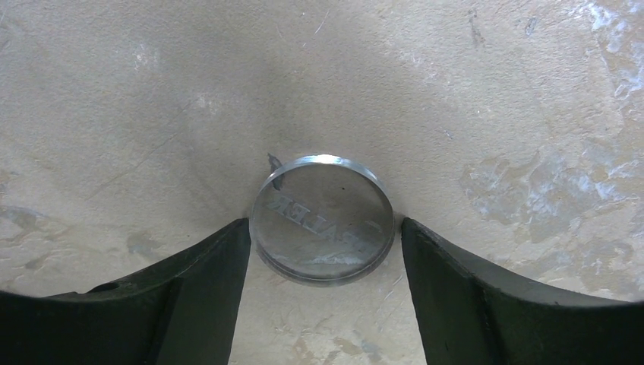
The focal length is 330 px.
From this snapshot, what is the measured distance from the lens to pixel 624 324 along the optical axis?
4.3 cm

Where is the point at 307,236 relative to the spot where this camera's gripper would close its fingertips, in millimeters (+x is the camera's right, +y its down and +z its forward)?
(-7, -4, 5)

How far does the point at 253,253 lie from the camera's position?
15.9 centimetres

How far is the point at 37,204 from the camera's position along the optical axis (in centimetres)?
14.9

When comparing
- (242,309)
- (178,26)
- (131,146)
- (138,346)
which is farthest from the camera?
(242,309)

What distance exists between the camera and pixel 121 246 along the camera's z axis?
0.158 meters

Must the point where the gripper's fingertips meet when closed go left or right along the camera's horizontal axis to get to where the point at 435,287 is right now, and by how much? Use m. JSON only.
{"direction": "right", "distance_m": 0.036}

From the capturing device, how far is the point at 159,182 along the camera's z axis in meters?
0.143

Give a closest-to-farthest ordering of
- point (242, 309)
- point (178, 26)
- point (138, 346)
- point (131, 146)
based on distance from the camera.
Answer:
point (138, 346)
point (178, 26)
point (131, 146)
point (242, 309)

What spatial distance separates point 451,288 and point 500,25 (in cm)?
9.2

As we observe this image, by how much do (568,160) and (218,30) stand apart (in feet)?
0.484

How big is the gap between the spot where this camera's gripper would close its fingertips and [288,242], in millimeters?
18

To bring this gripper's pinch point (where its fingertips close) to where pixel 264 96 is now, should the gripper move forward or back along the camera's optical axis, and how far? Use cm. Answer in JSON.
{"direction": "back", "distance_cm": 2.2}

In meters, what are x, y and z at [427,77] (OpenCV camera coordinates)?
(0.037, -0.041, 0.122)

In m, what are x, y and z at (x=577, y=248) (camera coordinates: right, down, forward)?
(0.119, 0.029, 0.156)

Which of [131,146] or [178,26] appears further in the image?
[131,146]

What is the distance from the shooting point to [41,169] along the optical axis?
0.463ft

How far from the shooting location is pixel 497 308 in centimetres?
6.8

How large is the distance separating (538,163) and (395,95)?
0.224 feet

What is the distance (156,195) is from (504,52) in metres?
0.152

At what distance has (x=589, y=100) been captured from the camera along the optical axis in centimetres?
12.5

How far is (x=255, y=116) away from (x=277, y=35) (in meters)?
0.031

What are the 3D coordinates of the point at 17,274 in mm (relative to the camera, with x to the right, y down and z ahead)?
(-159, 45, 167)

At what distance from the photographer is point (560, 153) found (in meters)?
0.135

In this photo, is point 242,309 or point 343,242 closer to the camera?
point 343,242

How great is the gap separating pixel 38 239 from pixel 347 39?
171 mm

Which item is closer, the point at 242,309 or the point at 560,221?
the point at 560,221
